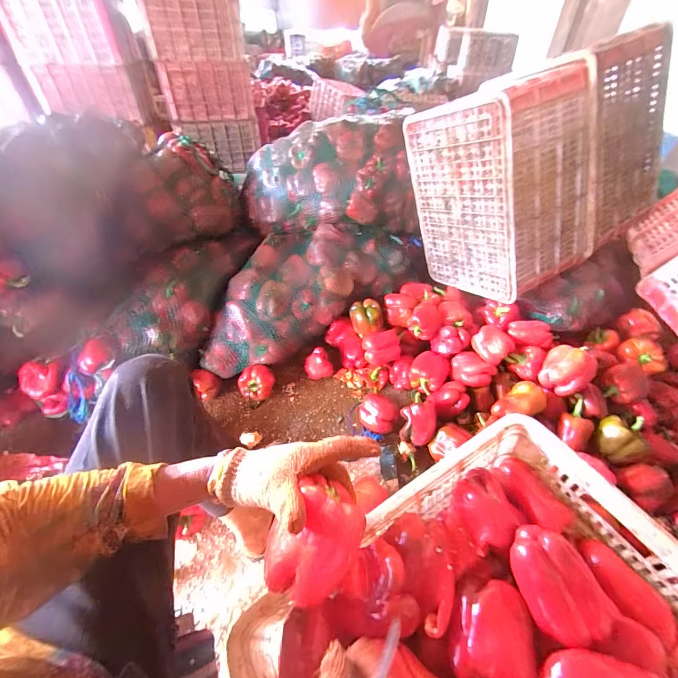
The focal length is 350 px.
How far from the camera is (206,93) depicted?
186.9 centimetres

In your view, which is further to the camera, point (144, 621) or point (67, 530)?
point (144, 621)

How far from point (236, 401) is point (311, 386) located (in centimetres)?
21.4

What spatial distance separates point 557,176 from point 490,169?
0.182 m

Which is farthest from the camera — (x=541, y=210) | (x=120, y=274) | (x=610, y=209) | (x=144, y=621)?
(x=120, y=274)

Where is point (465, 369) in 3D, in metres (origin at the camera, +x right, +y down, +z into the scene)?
(0.330, 0.079, 0.902)

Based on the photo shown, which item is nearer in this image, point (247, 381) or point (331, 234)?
point (247, 381)

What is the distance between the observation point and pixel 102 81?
5.685ft

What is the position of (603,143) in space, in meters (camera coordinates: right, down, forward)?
(0.666, -0.494, 0.852)

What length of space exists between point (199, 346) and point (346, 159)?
0.729 m

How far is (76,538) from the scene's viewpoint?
32.5cm

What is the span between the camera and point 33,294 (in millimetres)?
776

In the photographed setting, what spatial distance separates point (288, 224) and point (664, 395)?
1177mm

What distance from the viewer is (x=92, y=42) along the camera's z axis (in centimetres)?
161.7

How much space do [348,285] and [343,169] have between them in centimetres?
38.4

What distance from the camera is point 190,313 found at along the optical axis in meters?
0.920

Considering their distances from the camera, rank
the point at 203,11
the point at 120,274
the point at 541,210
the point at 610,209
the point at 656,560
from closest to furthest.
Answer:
the point at 656,560 < the point at 541,210 < the point at 610,209 < the point at 120,274 < the point at 203,11

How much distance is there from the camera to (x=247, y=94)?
1887mm

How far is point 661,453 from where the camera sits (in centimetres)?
82.1

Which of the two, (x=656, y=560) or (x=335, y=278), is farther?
(x=335, y=278)

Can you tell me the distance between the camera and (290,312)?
3.235 ft

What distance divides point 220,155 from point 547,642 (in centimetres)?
242.5

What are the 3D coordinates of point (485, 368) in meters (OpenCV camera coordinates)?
(0.377, 0.074, 0.890)
